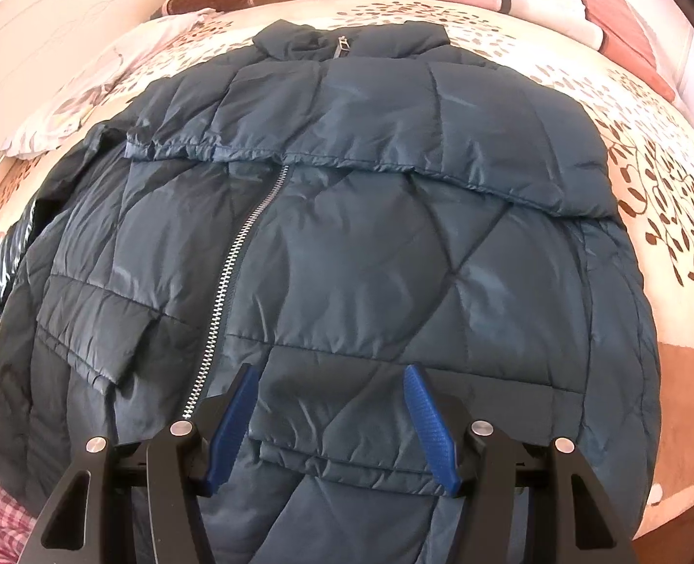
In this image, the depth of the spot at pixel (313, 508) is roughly 106 mm.
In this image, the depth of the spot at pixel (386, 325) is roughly 134 mm.
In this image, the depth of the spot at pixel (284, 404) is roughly 122 mm.
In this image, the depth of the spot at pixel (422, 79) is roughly 210 mm.
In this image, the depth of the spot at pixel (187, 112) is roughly 215 mm.
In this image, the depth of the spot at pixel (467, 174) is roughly 170 mm.
